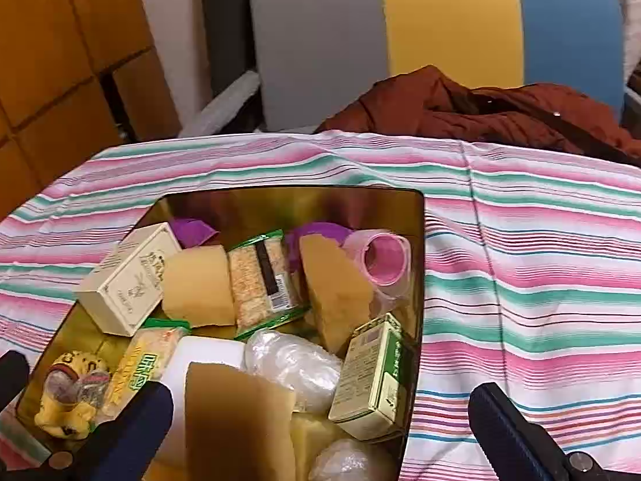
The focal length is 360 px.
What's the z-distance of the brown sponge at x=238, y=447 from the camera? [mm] 144
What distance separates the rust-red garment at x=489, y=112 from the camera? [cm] 52.2
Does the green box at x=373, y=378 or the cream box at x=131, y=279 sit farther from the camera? cream box
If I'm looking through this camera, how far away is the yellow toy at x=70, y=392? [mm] 200
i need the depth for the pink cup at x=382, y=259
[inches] 8.7
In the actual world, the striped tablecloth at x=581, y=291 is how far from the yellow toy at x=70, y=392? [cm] 40.8
